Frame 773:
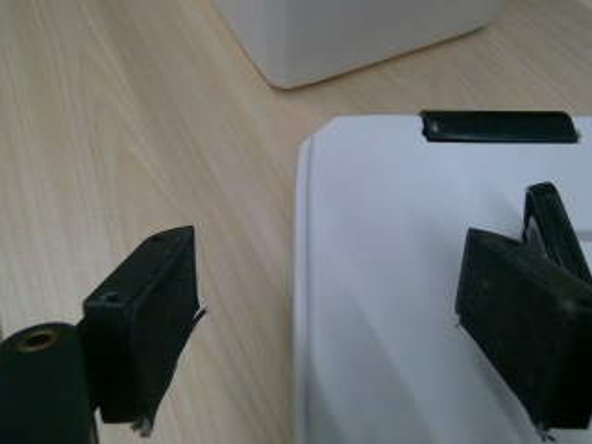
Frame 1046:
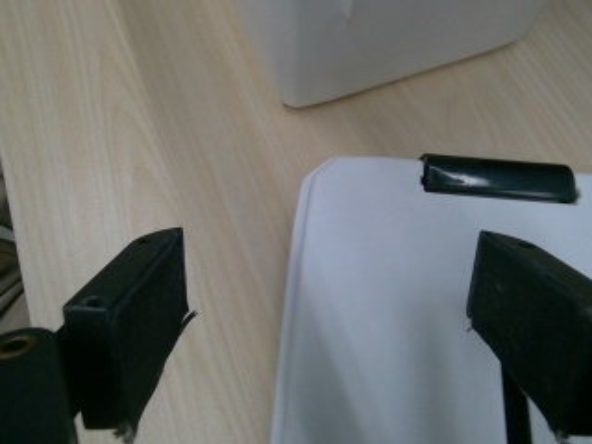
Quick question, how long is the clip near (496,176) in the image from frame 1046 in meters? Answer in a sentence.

The actual length of the clip near (496,176) in the image from frame 1046 is close to 0.067 meters.

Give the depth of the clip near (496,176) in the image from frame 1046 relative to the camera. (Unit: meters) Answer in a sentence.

From the lens, the clip near (496,176) in the image from frame 1046 is about 0.182 meters away.

